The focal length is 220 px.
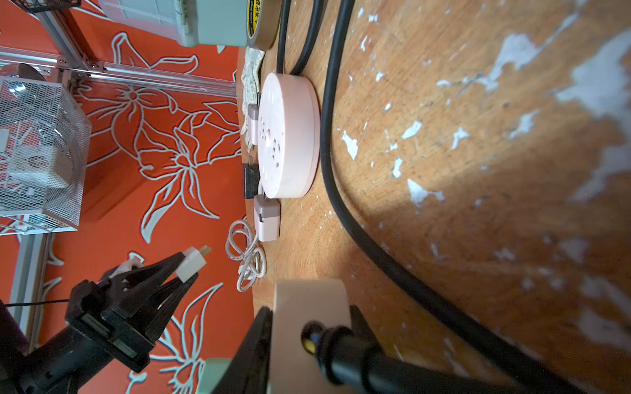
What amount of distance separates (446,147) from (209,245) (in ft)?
2.01

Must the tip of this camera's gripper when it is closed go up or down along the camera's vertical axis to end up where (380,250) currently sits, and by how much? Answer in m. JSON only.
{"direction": "up", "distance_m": 0.025}

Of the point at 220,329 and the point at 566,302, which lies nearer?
the point at 566,302

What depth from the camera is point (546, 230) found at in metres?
0.06

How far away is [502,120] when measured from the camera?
2.44 inches

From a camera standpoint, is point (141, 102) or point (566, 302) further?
point (141, 102)

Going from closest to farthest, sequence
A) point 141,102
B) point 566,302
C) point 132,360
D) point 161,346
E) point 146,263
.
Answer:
point 566,302, point 132,360, point 161,346, point 146,263, point 141,102

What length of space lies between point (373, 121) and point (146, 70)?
788 millimetres

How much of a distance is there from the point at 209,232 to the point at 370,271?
1.860 feet

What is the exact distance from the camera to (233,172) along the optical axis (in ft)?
2.21

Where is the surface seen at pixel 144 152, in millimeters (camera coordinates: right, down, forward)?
(-444, -99, 596)

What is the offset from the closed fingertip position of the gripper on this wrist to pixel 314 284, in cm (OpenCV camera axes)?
(0.2, -1.7, -0.8)

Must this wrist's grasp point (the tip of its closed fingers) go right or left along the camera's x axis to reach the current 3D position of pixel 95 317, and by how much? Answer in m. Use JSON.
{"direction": "left", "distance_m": 0.214}

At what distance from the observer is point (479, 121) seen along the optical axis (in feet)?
0.22

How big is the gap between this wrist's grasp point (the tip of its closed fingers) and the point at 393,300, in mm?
40

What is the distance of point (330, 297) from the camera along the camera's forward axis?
84 mm

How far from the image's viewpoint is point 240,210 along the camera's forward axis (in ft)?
2.11

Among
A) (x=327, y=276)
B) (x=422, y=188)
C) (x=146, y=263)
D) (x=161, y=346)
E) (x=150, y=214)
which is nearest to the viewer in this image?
(x=422, y=188)

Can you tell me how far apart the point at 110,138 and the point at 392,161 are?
0.74 meters

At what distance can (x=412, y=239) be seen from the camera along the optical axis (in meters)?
0.09

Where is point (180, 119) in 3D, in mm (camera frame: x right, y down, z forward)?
(-384, -203, 662)

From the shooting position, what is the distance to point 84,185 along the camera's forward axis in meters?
0.53

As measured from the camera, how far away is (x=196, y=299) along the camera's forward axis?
1.758ft

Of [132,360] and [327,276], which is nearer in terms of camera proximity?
[327,276]

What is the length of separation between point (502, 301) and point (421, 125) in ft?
0.20

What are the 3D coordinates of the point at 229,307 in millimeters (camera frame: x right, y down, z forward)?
(-200, 272, 556)

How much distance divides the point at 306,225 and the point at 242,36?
0.35 metres
